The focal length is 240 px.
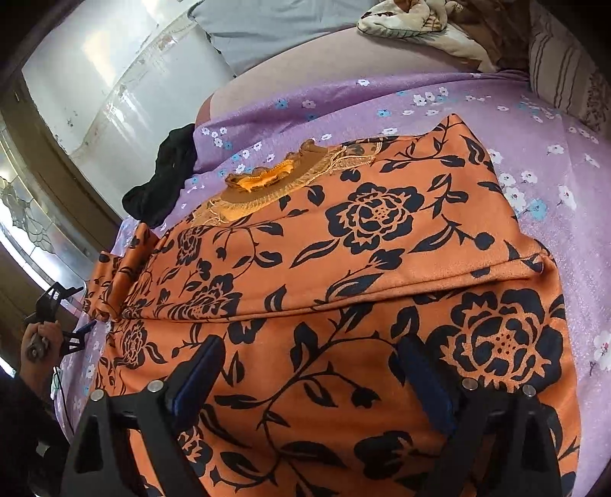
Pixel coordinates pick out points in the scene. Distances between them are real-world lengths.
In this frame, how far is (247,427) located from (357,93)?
48.1 centimetres

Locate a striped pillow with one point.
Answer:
(564, 64)

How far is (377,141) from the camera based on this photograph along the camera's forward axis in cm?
22.9

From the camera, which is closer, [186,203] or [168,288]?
[168,288]

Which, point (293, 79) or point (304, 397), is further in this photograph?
point (293, 79)

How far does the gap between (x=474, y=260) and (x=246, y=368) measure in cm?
14.2

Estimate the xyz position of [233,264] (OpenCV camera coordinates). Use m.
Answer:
(-0.063, -0.003, 0.189)

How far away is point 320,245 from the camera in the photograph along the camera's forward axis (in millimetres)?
161

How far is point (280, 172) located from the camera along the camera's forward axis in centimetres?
27.3

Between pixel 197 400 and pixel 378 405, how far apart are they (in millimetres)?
76

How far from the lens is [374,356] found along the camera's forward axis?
0.343 feet

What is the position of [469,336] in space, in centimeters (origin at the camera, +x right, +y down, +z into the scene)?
(7.4, 3.1, 8.7)

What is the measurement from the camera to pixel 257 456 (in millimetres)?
87

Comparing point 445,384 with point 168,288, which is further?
point 168,288

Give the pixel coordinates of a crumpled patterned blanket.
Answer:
(420, 23)

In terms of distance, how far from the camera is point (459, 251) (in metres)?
0.103

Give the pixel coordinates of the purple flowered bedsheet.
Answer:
[535, 161]

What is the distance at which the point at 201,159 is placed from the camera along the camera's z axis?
1.644 feet

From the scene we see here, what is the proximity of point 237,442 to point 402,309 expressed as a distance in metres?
0.112

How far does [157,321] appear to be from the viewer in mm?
208
